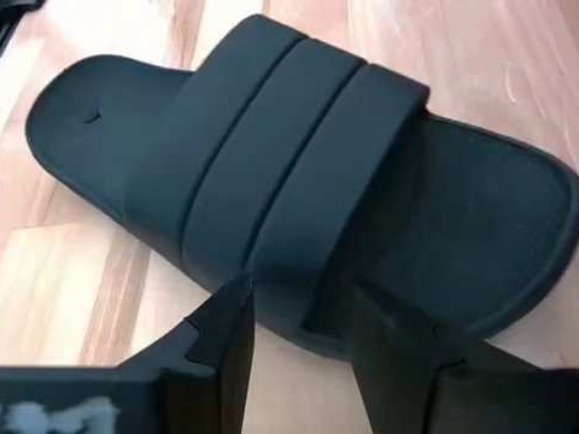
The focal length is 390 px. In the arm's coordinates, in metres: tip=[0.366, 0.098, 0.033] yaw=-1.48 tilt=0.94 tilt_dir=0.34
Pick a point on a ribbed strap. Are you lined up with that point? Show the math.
Ribbed strap: at (292, 181)
Going straight down, the gripper lands at: (296, 286)
Error right in the image ≈ 0.002 m
Error up in the image ≈ 0.027 m
Image right, in the arm's axes = (cos(yaw), sin(yaw)) = (cos(-1.48), sin(-1.48)) = (0.091, -0.996)
Image up, in the arm's axes = (-sin(yaw), cos(yaw)) = (0.996, 0.091)
Move = error right · image right + error up · image up = 0.002 · (0.091, -0.996) + 0.027 · (0.996, 0.091) = (0.027, 0.000) m
Target = tip + move = (0.366, 0.098) + (0.027, 0.000) = (0.393, 0.098) m
Length of the move = √(0.027² + 0.000²) = 0.027 m
Lined up (within 0.02 m)? 0.027 ≥ 0.02, so no
